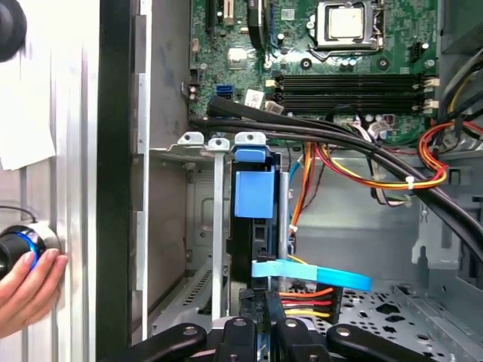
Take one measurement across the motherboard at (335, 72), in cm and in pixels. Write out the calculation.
Physical size ≈ 24.6 cm
Edges: (191, 72), (437, 72)
Apparent size = 437 - 191 = 246 px
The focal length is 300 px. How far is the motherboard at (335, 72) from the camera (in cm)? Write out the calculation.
Depth = focal length * physical size / apparent size = 300 * 24.6 / 246 = 30.0 cm
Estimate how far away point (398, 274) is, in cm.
31.0
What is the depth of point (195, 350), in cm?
9.8
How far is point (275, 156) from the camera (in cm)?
17.7
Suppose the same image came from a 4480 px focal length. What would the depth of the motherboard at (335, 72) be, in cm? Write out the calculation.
Depth = focal length * physical size / apparent size = 4480 * 24.6 / 246 = 448.0 cm
